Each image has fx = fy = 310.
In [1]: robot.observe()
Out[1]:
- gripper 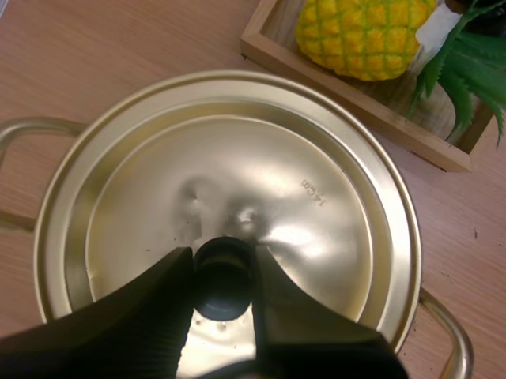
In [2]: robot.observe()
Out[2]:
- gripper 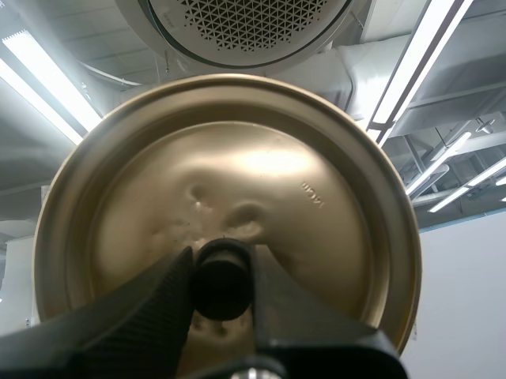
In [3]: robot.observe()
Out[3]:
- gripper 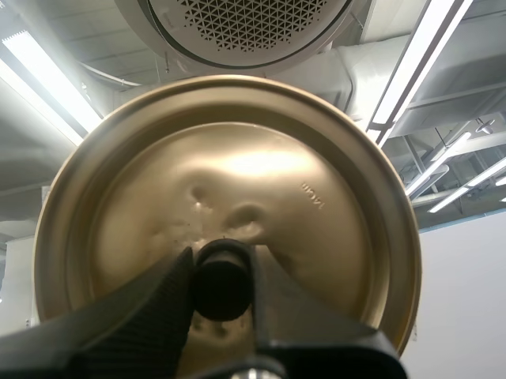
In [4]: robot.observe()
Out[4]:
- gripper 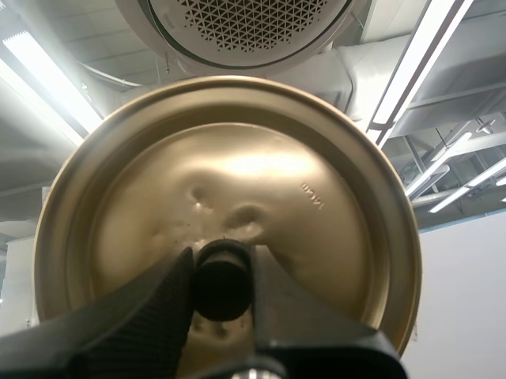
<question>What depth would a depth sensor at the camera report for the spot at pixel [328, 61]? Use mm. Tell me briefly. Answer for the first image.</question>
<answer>Looks like 163 millimetres.</answer>
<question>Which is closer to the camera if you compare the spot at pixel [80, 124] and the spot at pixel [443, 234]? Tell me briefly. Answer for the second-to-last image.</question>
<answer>Should be the spot at pixel [443, 234].</answer>
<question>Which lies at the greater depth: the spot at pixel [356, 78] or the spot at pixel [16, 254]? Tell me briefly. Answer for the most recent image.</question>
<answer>the spot at pixel [16, 254]</answer>
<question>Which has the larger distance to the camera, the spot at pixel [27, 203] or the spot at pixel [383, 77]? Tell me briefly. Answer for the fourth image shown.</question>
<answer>The spot at pixel [27, 203], I'd say.</answer>
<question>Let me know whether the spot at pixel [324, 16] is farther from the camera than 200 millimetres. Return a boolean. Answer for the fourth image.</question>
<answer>true</answer>
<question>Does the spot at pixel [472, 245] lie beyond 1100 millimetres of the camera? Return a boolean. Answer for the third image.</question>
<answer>false</answer>
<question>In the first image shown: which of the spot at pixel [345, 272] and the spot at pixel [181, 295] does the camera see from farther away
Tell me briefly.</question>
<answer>The more distant is the spot at pixel [345, 272].</answer>
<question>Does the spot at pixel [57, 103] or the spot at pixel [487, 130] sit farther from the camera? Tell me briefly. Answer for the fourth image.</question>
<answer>The spot at pixel [487, 130] is the farther one.</answer>
